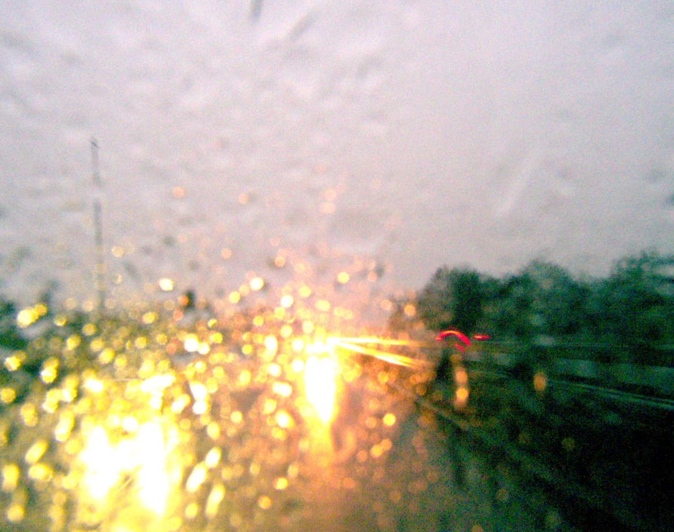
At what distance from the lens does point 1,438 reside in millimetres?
7971

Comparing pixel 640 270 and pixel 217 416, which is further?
pixel 640 270

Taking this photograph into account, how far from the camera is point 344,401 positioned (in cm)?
1168

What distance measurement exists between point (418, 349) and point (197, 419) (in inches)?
280

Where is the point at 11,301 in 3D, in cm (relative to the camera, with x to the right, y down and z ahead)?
(-3493, 378, 4887)

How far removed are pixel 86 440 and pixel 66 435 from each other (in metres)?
0.72

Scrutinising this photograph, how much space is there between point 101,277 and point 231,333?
40.0 m

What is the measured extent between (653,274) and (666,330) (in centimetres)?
3460

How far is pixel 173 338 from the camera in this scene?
40.4 m

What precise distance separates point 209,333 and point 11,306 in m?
20.3

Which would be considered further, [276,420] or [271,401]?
[271,401]

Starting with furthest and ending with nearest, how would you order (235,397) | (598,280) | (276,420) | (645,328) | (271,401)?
(598,280) > (645,328) > (235,397) > (271,401) > (276,420)

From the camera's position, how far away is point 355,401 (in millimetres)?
11555

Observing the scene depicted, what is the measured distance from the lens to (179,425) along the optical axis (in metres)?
8.85

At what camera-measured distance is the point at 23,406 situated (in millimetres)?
11921

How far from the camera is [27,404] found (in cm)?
1238

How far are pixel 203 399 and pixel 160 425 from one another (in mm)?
3447

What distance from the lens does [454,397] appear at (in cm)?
1088

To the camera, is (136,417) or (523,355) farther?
(136,417)

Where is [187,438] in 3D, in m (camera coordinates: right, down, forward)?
(-2.52, 2.90, 7.53)

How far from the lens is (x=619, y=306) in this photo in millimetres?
66456

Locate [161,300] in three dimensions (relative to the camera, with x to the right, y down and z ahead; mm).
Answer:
(-16767, 3352, 44237)

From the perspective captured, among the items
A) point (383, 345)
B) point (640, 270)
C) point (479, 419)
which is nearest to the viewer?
point (479, 419)
